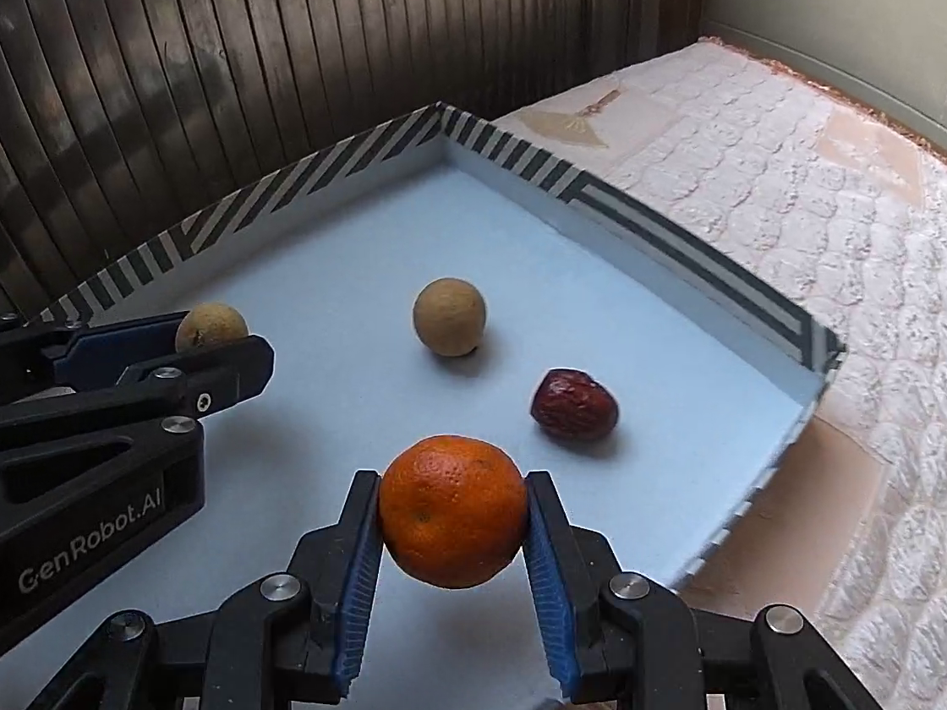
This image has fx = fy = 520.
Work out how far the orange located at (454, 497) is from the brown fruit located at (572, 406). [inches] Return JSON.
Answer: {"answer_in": 2.6}
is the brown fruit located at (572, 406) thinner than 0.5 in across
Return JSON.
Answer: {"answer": false}
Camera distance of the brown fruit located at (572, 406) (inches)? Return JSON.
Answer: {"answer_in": 6.1}
